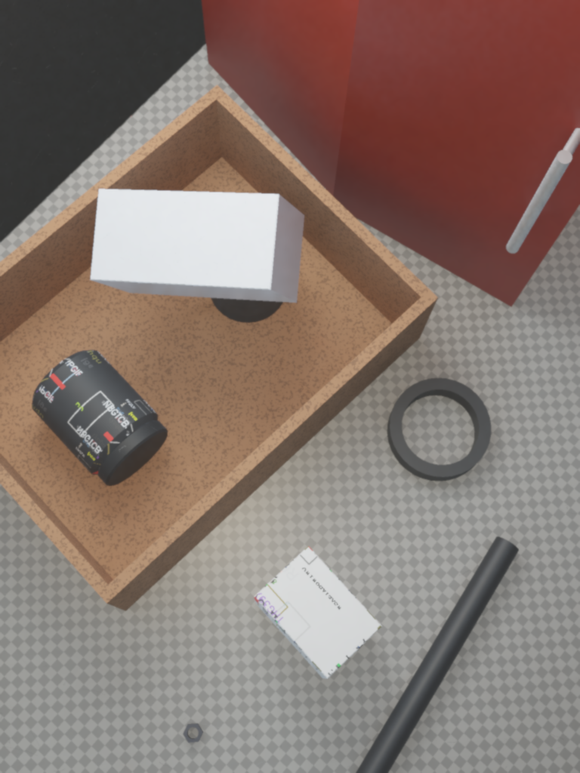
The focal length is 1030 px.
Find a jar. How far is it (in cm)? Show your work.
Location: (99, 417)
Endpoints: (53, 367), (143, 465)
Span in the image = sqrt((143 - 53)^2 + (465 - 367)^2) = 133 px
True span ≈ 12.8 cm
Distance from the camera = focal length * true span / span in the image = 1030 * 12.8 / 133 = 99.1 cm
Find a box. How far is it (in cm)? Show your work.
Location: (198, 244)
Endpoints: (94, 237), (301, 249)
Span in the image = sqrt((301 - 94)^2 + (249 - 237)^2) = 207 px
True span ≈ 18.2 cm
Distance from the camera = focal length * true span / span in the image = 1030 * 18.2 / 207 = 90.6 cm
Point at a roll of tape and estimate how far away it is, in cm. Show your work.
Location: (459, 397)
Endpoints: (402, 465), (474, 392)
Span in the image = sqrt((474 - 402)^2 + (465 - 392)^2) = 103 px
True span ≈ 10.3 cm
Distance from the camera = focal length * true span / span in the image = 1030 * 10.3 / 103 = 103.0 cm
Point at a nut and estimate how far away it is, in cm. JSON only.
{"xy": [188, 737], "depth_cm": 94.9}
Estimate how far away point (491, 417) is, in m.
1.043
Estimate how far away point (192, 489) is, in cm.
101.5
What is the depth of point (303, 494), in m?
1.019
